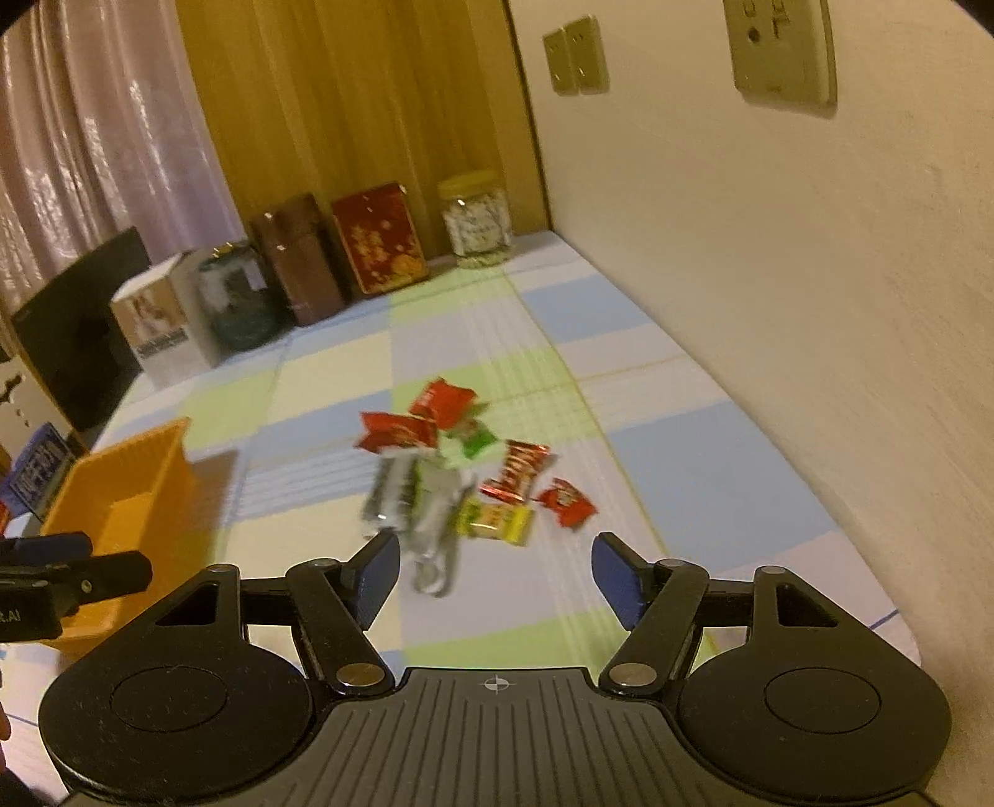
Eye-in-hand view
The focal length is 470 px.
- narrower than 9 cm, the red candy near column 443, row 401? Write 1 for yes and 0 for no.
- 1
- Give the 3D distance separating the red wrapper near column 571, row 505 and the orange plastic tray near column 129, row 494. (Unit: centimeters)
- ~52.4 cm
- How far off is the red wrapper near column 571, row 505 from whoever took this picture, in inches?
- ~12.3 in
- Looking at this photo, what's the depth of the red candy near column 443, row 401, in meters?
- ~0.414 m
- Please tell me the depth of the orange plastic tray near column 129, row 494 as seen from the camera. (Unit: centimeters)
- ~44.4 cm
